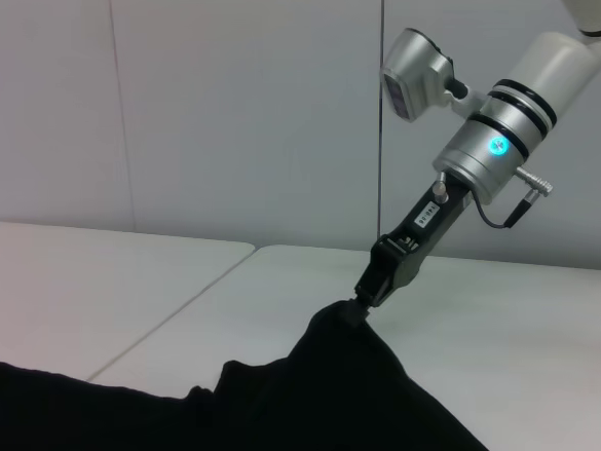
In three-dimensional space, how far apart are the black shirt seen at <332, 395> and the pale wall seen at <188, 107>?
I get 55.0 centimetres.

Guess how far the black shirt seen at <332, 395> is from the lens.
Around 44.3 centimetres.

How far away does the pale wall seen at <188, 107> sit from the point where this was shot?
About 87.8 centimetres from the camera.

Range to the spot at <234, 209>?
The spot at <234, 209> sits about 90.5 centimetres away.

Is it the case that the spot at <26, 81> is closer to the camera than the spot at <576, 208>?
no

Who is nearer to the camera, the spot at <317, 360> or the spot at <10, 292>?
The spot at <317, 360>, I think.

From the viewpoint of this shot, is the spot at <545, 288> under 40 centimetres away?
no

